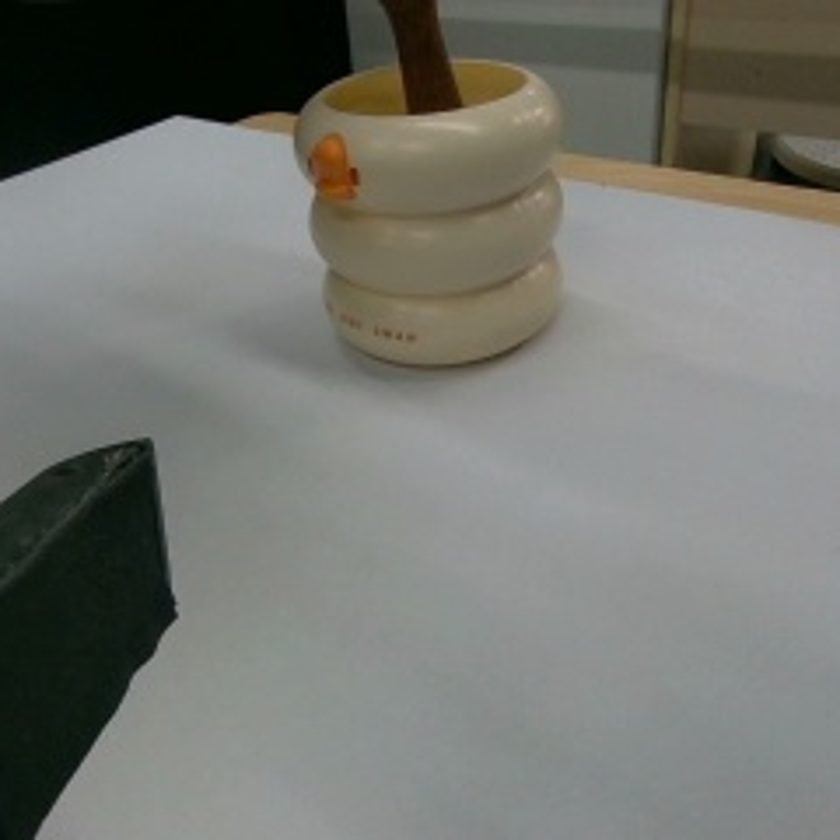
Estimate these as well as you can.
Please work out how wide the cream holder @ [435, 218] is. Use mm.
96
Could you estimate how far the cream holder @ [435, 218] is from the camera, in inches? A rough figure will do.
11
